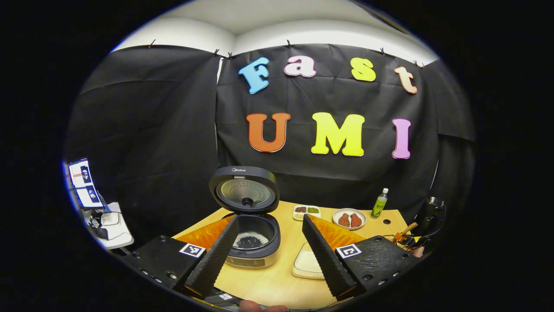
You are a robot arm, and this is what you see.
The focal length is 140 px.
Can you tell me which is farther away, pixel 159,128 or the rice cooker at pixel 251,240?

Pixel 159,128 is the farther one.

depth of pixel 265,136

Close to 92.2 cm.

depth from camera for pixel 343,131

I'd say 75.0 cm.

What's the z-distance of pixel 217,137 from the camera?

Looks like 101.1 cm.

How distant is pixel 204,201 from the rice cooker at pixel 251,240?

I get 68.3 cm.

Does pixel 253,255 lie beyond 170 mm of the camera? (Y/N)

Y.

